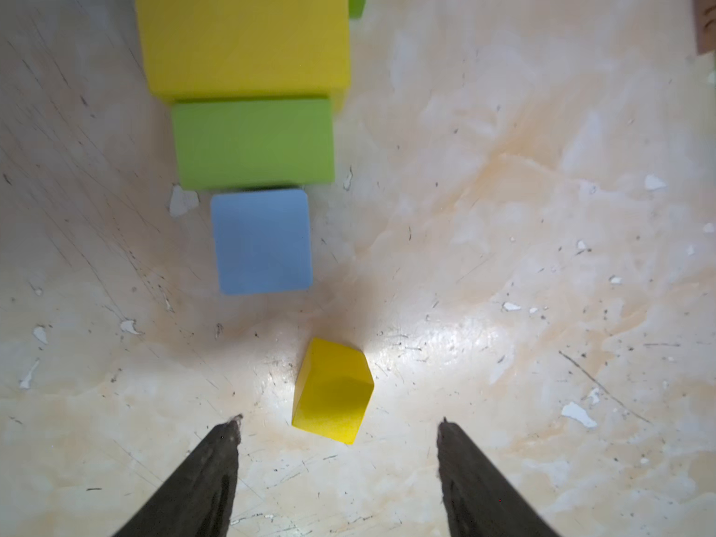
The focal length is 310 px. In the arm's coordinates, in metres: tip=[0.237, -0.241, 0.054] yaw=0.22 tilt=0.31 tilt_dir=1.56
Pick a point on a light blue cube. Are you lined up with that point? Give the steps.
Light blue cube: pixel (263, 242)
Spot straight below the gripper: (327, 404)
Error right in the picture ~ -0.020 m
Error up in the picture ~ 0.057 m
Picture right, in the arm's axes = (cos(yaw), sin(yaw)) = (cos(0.22), sin(0.22)) = (0.976, 0.218)
Picture up, in the arm's axes = (-sin(yaw), cos(yaw)) = (-0.218, 0.976)
Move = error right * picture right + error up * picture up = -0.020 * (0.976, 0.218) + 0.057 * (-0.218, 0.976) = (-0.032, 0.051) m
Goal = tip + move = (0.237, -0.241) + (-0.032, 0.051) = (0.205, -0.190) m
Distance to move = sqrt((-0.032)**2 + 0.051**2) = 0.060 m
Lined up (within 0.02 m)? 0.060 >= 0.02, so no
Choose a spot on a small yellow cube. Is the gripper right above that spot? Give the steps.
Small yellow cube: pixel (333, 391)
Spot straight below the gripper: (327, 404)
Error right in the picture ~ 0.002 m
Error up in the picture ~ 0.005 m
Picture right, in the arm's axes = (cos(yaw), sin(yaw)) = (cos(0.22), sin(0.22)) = (0.976, 0.218)
Picture up, in the arm's axes = (-sin(yaw), cos(yaw)) = (-0.218, 0.976)
Move = error right * picture right + error up * picture up = 0.002 * (0.976, 0.218) + 0.005 * (-0.218, 0.976) = (0.001, 0.005) m
Goal = tip + move = (0.237, -0.241) + (0.001, 0.005) = (0.238, -0.236) m
Distance to move = sqrt(0.001**2 + 0.005**2) = 0.005 m
Lined up (within 0.02 m)? 0.005 < 0.02, so yes
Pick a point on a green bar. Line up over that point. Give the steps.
Green bar: pixel (254, 145)
Spot straight below the gripper: (327, 404)
Error right in the picture ~ -0.023 m
Error up in the picture ~ 0.085 m
Picture right, in the arm's axes = (cos(yaw), sin(yaw)) = (cos(0.22), sin(0.22)) = (0.976, 0.218)
Picture up, in the arm's axes = (-sin(yaw), cos(yaw)) = (-0.218, 0.976)
Move = error right * picture right + error up * picture up = -0.023 * (0.976, 0.218) + 0.085 * (-0.218, 0.976) = (-0.041, 0.078) m
Goal = tip + move = (0.237, -0.241) + (-0.041, 0.078) = (0.196, -0.163) m
Distance to move = sqrt((-0.041)**2 + 0.078**2) = 0.088 m
Lined up to begin with (within 0.02 m)? 0.088 >= 0.02, so no
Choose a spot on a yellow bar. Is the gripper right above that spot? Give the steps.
Yellow bar: pixel (242, 45)
Spot straight below the gripper: (327, 404)
Error right in the picture ~ -0.024 m
Error up in the picture ~ 0.109 m
Picture right, in the arm's axes = (cos(yaw), sin(yaw)) = (cos(0.22), sin(0.22)) = (0.976, 0.218)
Picture up, in the arm's axes = (-sin(yaw), cos(yaw)) = (-0.218, 0.976)
Move = error right * picture right + error up * picture up = -0.024 * (0.976, 0.218) + 0.109 * (-0.218, 0.976) = (-0.047, 0.101) m
Goal = tip + move = (0.237, -0.241) + (-0.047, 0.101) = (0.190, -0.140) m
Distance to move = sqrt((-0.047)**2 + 0.101**2) = 0.111 m
Lined up (within 0.02 m)? 0.111 >= 0.02, so no
